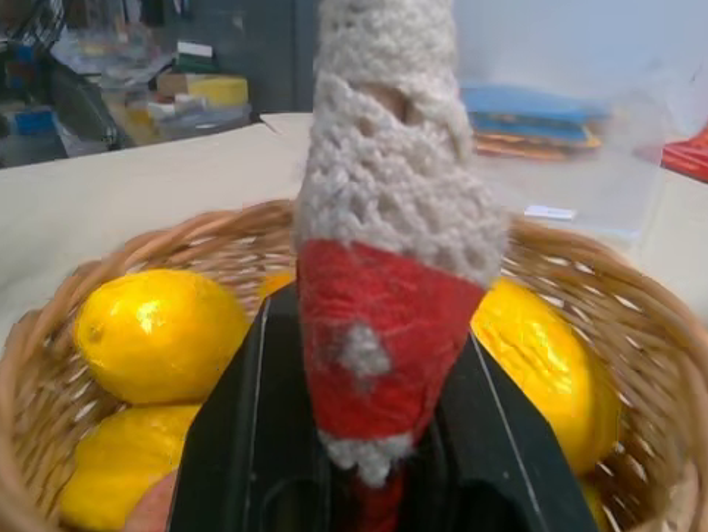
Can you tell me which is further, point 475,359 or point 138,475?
point 138,475

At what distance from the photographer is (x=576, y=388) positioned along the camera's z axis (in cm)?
17.5

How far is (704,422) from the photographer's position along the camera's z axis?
13.5cm

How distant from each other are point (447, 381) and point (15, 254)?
0.456 metres

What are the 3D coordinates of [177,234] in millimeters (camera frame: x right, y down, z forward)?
(-68, -12, 217)

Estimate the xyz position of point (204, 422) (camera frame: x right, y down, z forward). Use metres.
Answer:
(-0.016, 0.017, 0.063)

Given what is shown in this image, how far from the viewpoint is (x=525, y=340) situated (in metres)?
0.181

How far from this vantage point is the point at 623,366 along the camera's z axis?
0.187m

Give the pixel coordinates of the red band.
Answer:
[375,325]

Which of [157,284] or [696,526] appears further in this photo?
[157,284]

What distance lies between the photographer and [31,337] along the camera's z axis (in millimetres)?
166

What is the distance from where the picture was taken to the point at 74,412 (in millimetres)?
179

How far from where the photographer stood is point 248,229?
24.1 cm

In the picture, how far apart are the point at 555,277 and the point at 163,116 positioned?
983mm

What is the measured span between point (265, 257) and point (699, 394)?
0.538 feet

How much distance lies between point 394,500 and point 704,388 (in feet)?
0.376

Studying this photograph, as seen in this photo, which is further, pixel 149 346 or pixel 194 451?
pixel 149 346

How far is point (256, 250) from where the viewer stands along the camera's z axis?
247 mm
